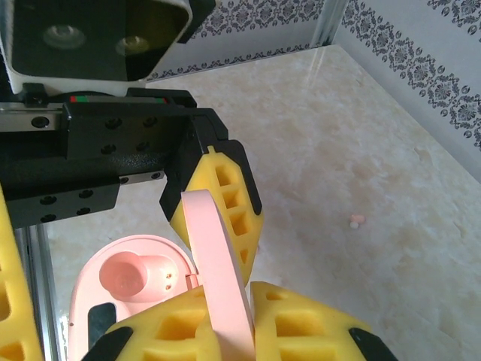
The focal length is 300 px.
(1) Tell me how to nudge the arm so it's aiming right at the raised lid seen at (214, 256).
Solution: Needs 1cm to the left and 3cm up to point at the raised lid seen at (214, 256).
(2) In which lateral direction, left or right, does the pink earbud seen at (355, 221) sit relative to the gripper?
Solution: Right!
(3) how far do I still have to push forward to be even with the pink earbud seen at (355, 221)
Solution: Looks like 32cm.
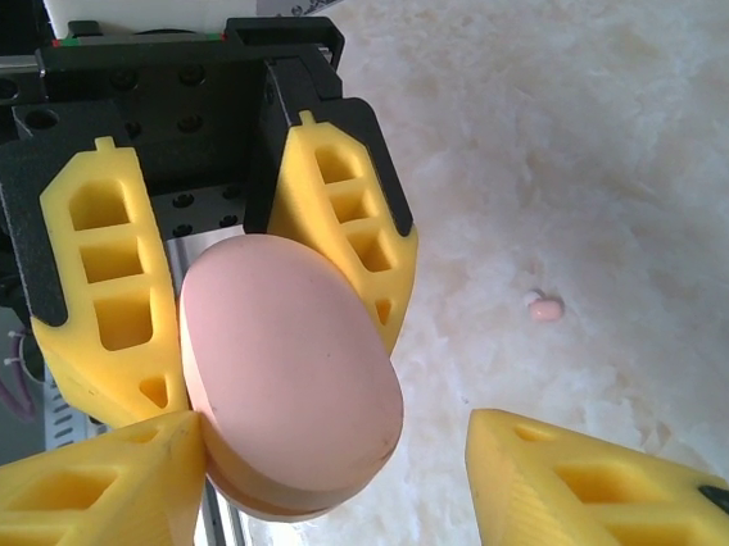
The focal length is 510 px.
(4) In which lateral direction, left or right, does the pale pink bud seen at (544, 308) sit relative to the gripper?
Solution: Right!
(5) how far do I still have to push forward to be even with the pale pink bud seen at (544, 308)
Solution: Looks like 23cm.
